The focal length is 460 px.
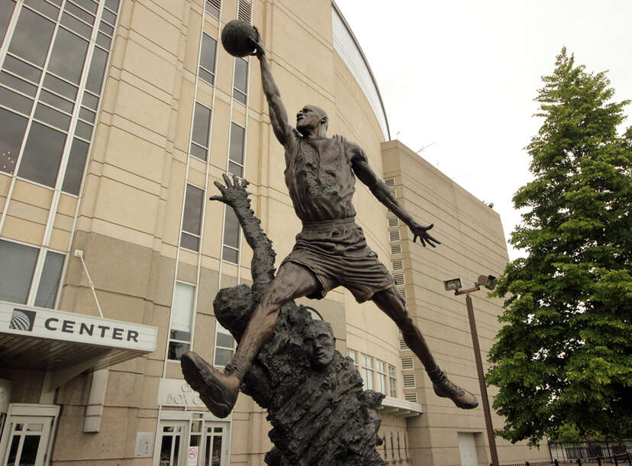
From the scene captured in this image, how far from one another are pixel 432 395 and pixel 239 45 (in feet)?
91.2

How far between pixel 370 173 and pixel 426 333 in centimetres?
2577

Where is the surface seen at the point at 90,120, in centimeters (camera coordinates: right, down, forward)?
(-638, -318, 1295)

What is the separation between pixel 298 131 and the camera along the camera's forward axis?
4.50 metres

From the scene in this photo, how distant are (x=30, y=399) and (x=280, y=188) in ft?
35.2

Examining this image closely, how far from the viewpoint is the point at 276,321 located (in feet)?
11.1

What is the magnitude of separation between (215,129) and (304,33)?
920 cm

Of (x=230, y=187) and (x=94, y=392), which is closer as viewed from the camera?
(x=230, y=187)

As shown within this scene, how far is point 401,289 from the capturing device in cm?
2948

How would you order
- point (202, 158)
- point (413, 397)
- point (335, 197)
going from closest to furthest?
1. point (335, 197)
2. point (202, 158)
3. point (413, 397)

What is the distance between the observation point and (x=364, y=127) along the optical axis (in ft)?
102

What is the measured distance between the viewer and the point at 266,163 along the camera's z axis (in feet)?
58.2

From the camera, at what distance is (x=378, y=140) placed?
34.0 meters

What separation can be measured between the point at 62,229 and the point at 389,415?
2021 centimetres

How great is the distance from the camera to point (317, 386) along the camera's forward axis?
3.77m

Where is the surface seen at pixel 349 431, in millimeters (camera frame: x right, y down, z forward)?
(274, 1599, 3697)

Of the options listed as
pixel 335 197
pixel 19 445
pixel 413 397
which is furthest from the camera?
pixel 413 397

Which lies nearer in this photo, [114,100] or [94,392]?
[94,392]

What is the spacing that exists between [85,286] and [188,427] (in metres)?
4.88

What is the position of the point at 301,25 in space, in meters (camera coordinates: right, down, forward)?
(-0.73, -10.23, 22.61)

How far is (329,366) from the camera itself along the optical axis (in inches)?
156

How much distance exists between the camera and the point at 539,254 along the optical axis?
13.5 meters

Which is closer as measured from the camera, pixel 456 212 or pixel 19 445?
pixel 19 445
